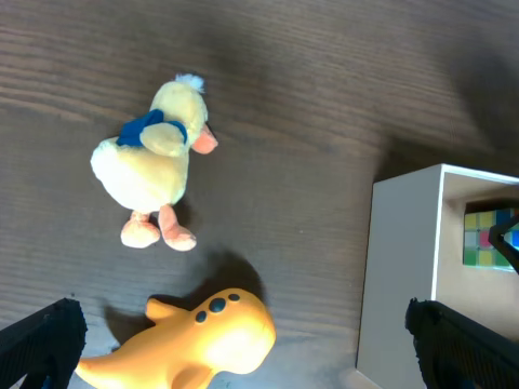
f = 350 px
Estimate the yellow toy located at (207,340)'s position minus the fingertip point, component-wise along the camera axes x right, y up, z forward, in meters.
(-0.027, -0.074, 0.165)

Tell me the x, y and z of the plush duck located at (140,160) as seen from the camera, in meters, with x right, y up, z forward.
(-0.079, 0.027, 0.266)

